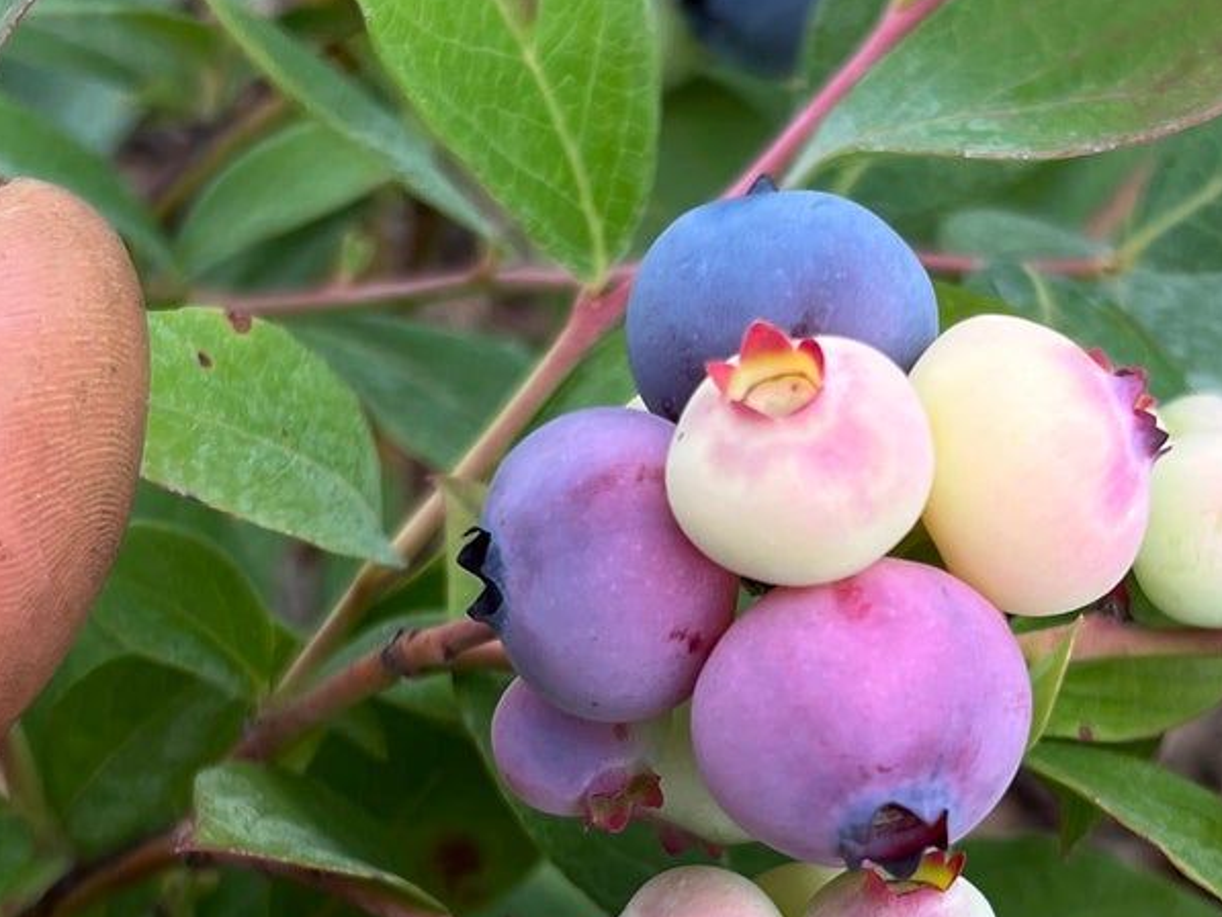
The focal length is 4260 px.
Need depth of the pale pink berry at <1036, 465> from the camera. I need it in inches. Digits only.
8.3
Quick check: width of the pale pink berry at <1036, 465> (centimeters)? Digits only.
1.5
